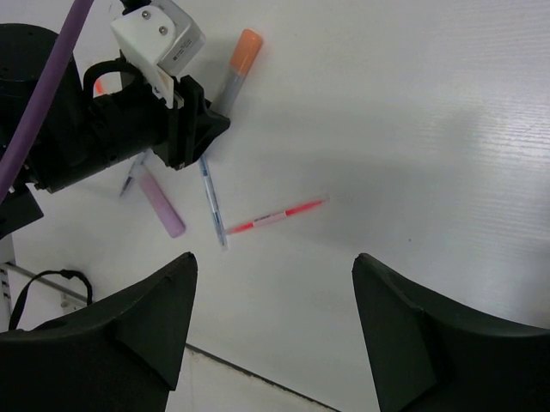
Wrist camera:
The gripper backs away from the pink pen located at (174, 227) by moving to the right.
To line up with the gripper, the orange cap located at (251, 42) should be shifted sideways, as seen in the image, to the right.
The orange cap located at (251, 42) is the target; the vertical direction the pink pen located at (174, 227) needs to travel in the image is up.
